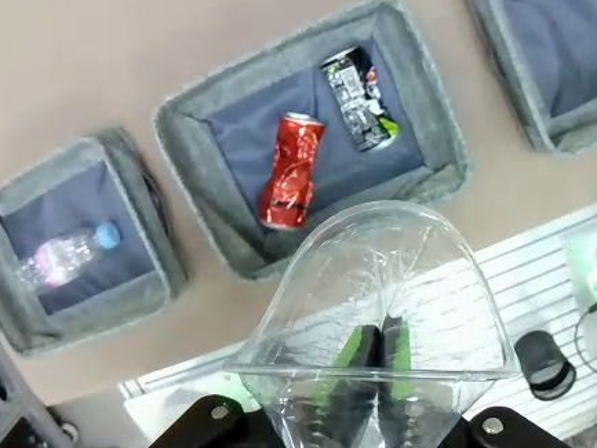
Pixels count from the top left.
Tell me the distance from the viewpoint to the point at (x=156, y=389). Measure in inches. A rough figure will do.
I'd estimate 34 in.
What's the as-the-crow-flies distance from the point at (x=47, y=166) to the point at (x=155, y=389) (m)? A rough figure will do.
0.47 m or so.
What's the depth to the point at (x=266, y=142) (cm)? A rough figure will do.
Looks like 57 cm.
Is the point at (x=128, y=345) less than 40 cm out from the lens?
no
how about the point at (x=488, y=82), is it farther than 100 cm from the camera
no
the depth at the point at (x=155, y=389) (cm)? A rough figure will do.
It's about 85 cm away.
